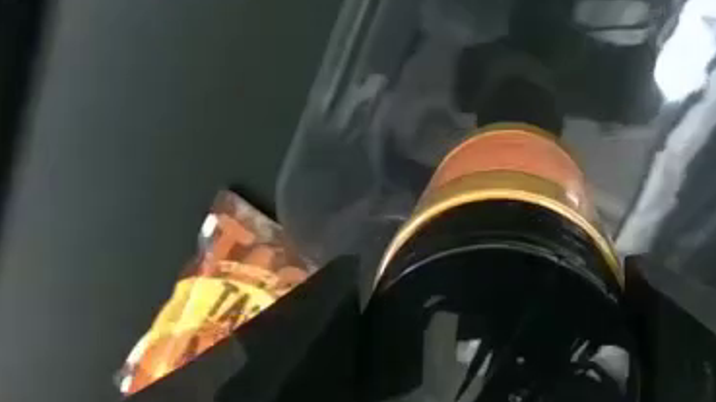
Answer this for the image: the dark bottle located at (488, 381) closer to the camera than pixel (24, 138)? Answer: Yes
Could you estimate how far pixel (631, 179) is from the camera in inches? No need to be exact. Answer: 10 inches, roughly.
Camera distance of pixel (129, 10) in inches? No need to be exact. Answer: Roughly 11 inches.
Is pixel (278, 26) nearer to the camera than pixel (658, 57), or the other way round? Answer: Pixel (658, 57) is the nearer one.
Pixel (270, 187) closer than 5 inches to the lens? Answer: No
